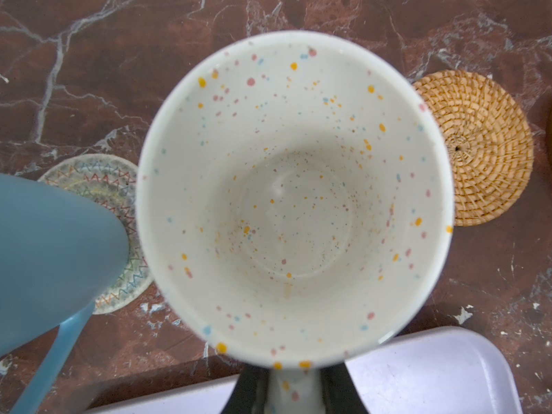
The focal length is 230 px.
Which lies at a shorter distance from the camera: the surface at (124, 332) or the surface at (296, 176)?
The surface at (296, 176) is the nearer one.

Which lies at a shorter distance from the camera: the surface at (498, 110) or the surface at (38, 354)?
The surface at (498, 110) is the nearer one.

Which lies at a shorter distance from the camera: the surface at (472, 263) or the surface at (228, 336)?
The surface at (228, 336) is the nearer one.

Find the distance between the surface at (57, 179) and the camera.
18.4 centimetres or so.

